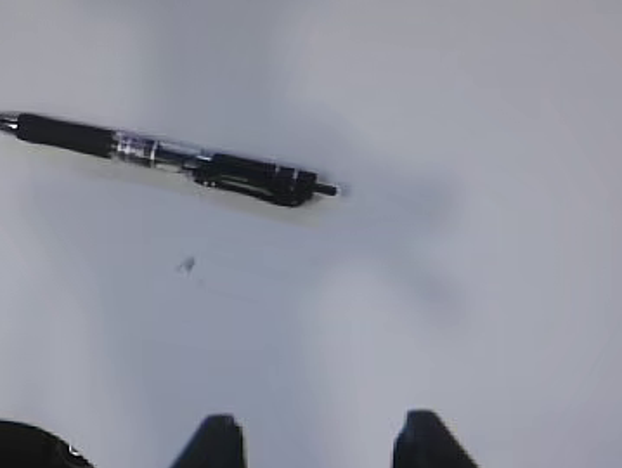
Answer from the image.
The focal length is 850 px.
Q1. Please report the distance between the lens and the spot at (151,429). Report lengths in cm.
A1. Estimated at 34.2 centimetres.

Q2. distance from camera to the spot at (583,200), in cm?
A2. Maybe 34.6 centimetres.

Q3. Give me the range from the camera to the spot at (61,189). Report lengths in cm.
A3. The spot at (61,189) sits about 35.4 centimetres away.

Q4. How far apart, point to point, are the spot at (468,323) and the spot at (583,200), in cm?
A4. roughly 6.9 centimetres

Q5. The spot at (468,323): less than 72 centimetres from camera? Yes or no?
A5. yes

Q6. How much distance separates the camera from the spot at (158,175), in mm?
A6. It's roughly 353 millimetres from the lens.

